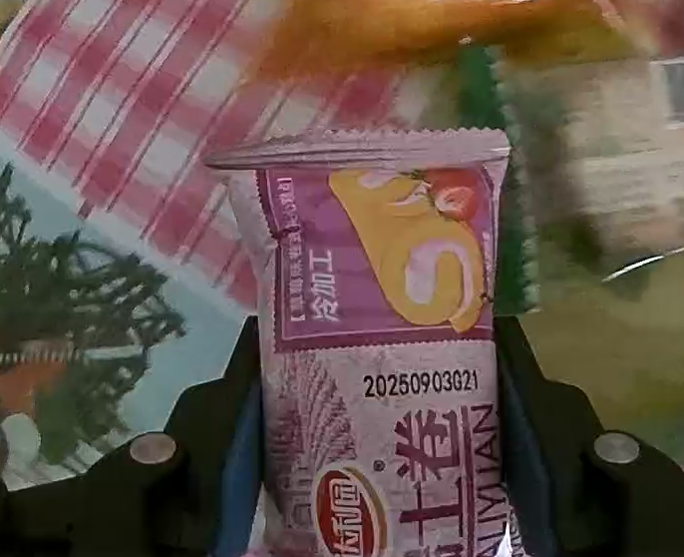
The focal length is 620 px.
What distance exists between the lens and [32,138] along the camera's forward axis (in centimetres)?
16.4

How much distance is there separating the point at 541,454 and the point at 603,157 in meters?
0.080

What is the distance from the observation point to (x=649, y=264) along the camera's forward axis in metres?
0.149

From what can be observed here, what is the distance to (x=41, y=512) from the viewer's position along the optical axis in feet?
0.254

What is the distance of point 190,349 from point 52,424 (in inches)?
1.87

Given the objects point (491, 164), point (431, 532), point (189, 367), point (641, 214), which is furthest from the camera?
point (189, 367)

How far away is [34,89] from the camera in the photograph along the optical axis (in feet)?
0.543

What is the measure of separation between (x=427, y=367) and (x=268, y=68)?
102 millimetres

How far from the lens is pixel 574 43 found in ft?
0.455

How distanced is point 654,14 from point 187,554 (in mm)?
180

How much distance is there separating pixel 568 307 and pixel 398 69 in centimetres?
7.8

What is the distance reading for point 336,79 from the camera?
0.522ft

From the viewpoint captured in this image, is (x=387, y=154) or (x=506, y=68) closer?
(x=387, y=154)

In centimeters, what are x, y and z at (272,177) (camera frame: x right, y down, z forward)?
(-1.2, -1.8, 10.7)

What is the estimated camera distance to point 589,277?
150 millimetres

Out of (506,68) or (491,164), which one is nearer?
(491,164)

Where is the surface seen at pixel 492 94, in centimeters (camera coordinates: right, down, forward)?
(3.7, -4.5, 14.4)

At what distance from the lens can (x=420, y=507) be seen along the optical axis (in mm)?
92

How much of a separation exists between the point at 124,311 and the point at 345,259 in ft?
0.272

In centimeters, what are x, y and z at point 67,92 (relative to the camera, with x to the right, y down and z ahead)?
(-8.3, -5.3, 16.5)

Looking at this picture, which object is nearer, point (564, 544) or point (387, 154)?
point (564, 544)

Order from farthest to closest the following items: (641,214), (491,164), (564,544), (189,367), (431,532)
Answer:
(189,367)
(641,214)
(491,164)
(431,532)
(564,544)

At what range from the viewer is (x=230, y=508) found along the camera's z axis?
8.2 centimetres
